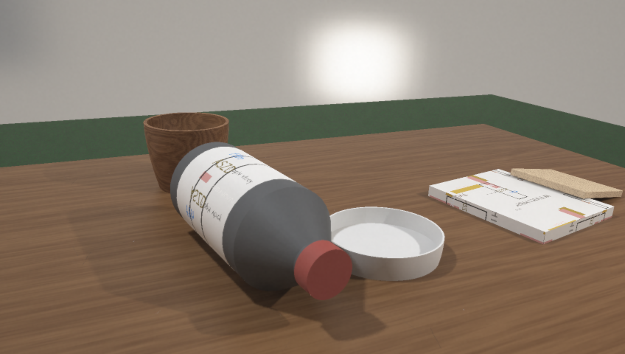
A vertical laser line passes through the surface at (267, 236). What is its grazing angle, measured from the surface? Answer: Roughly 28°
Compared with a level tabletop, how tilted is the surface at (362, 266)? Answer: Roughly 85°
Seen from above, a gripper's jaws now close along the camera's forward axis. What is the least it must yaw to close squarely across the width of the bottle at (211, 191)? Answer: Roughly 57°
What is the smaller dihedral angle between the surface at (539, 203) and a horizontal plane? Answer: Roughly 0°
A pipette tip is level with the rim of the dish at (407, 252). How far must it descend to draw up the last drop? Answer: Roughly 0.013m
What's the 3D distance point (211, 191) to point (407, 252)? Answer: Roughly 0.147m
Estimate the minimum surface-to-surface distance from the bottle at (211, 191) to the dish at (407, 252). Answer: Roughly 0.013m
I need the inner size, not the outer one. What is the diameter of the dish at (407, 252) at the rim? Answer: Roughly 0.086m
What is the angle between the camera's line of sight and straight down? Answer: Roughly 71°
